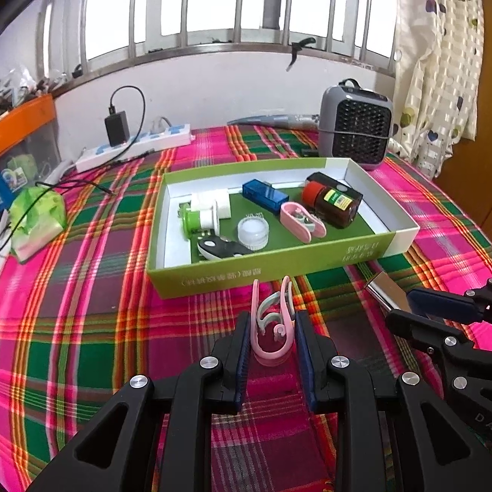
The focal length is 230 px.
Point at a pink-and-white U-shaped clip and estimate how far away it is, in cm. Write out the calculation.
Pixel: (285, 328)
Edges: (250, 321), (293, 321)
Apparent size = 293 - 250 = 43 px
Physical size ~ 2.2 cm
Depth = focal length * physical size / apparent size = 230 * 2.2 / 43 = 11.8 cm
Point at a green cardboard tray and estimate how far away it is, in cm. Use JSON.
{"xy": [390, 221], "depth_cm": 23.3}
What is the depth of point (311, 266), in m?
0.184
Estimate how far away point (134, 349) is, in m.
0.136
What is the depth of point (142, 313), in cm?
15.5
